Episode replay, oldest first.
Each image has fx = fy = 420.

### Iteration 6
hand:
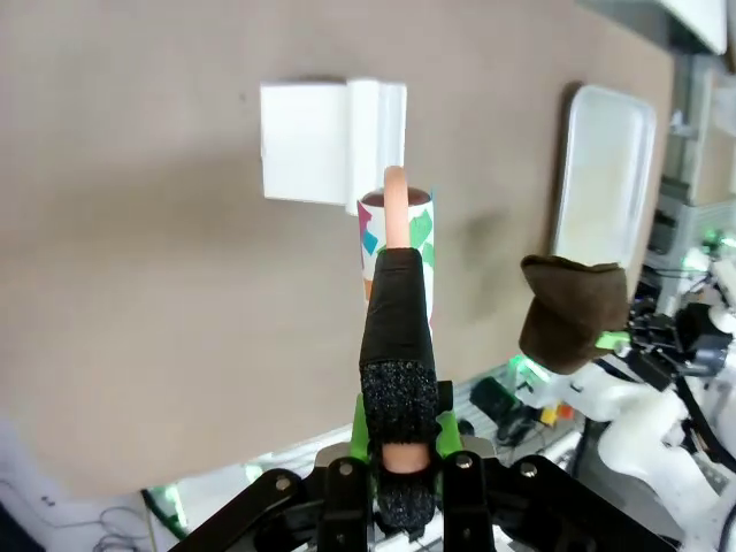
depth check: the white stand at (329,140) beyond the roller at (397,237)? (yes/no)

yes

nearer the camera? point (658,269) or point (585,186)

point (585,186)


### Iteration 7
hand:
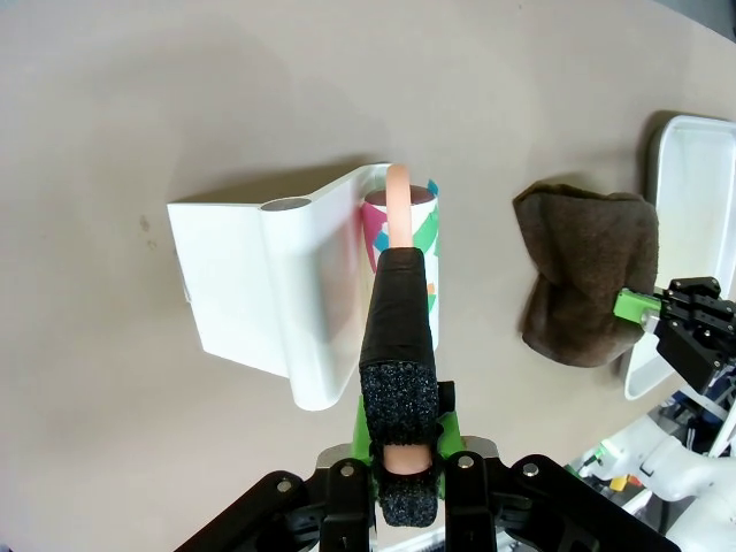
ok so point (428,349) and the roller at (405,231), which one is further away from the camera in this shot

the roller at (405,231)

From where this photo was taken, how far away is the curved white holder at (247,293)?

21.8 centimetres

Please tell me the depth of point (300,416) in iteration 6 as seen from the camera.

51.2 centimetres


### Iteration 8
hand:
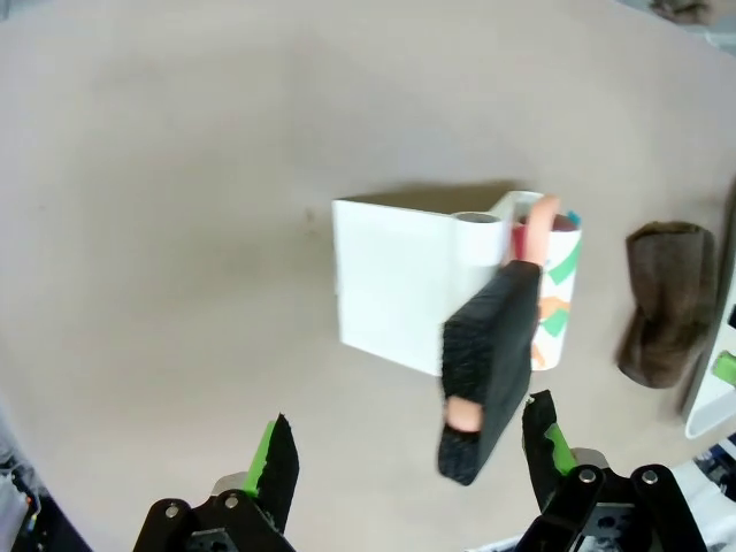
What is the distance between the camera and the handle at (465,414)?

15.3 centimetres

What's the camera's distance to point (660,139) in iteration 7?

32.4 centimetres


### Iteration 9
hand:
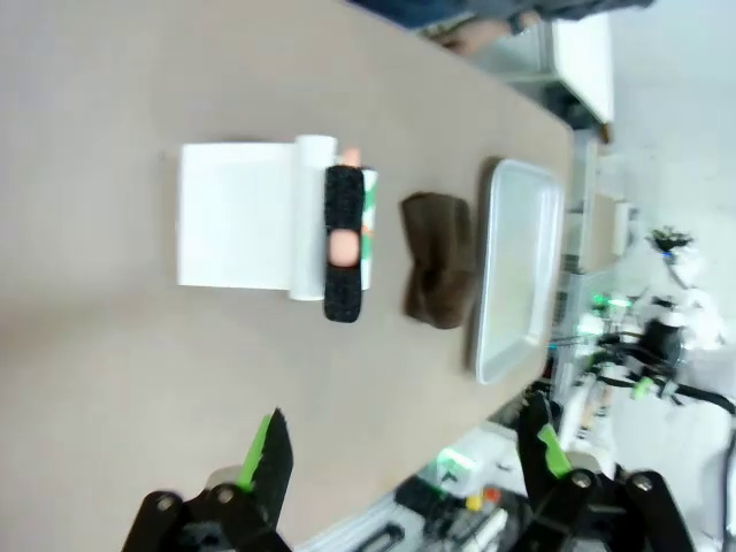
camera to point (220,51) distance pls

27.8 centimetres

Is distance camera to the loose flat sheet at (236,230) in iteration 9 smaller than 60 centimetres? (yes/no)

yes

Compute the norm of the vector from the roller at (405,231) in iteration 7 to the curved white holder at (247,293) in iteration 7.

9.1 centimetres

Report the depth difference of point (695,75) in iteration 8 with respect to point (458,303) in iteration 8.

6.1 centimetres

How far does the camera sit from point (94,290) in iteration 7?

23.0 centimetres

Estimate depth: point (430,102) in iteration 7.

26.3 centimetres

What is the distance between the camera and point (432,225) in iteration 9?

48.1 centimetres

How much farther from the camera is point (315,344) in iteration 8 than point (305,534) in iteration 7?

19.9 centimetres

